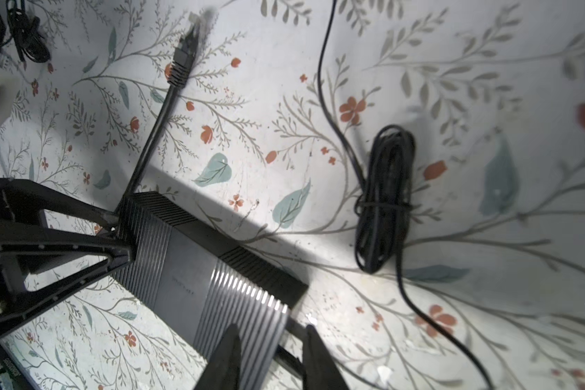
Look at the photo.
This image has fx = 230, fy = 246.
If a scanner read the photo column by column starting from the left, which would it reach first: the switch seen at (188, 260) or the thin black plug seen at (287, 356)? the switch
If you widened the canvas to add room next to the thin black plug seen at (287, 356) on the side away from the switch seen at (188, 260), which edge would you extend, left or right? right
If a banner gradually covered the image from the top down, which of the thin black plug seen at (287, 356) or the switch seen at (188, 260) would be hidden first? the switch
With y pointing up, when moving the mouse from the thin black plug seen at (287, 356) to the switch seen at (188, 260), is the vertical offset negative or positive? positive
